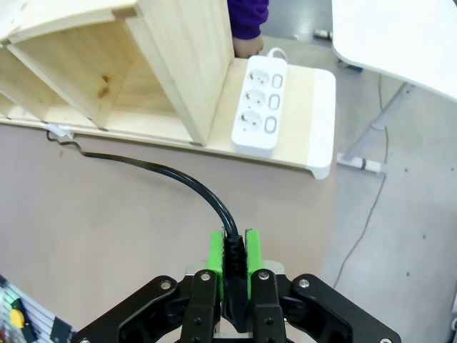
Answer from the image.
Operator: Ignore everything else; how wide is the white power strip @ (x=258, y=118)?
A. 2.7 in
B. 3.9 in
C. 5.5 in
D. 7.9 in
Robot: A. 2.7 in
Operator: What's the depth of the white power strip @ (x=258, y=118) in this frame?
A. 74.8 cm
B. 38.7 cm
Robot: B. 38.7 cm
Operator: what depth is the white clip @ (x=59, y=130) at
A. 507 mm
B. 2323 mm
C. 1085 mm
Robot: A. 507 mm
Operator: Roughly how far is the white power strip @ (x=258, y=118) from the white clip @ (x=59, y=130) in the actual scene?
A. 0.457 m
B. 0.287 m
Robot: A. 0.457 m
